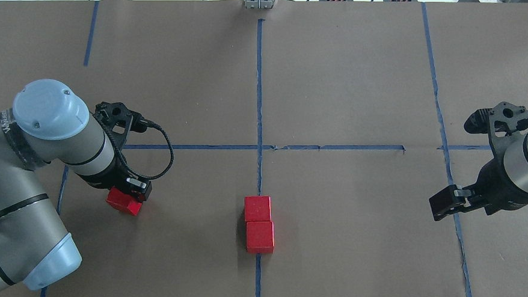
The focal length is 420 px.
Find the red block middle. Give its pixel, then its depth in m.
(257, 207), 0.794 m
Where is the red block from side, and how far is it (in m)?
(260, 234), 0.779 m
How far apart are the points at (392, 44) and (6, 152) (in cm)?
83.6
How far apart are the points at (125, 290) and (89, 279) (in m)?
0.073
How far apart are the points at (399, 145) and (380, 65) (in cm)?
21.0
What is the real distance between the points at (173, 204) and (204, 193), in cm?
6.7
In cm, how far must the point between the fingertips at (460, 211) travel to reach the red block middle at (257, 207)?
35.2
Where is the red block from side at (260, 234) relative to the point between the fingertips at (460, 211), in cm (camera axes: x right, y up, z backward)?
-33.1, -4.5, -8.8
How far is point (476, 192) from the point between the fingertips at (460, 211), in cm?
11.5
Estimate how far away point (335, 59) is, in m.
0.978
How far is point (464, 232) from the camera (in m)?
0.829
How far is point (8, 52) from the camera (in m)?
0.979
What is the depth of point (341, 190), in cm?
86.1
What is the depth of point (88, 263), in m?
0.804
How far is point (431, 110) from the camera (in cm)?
93.5
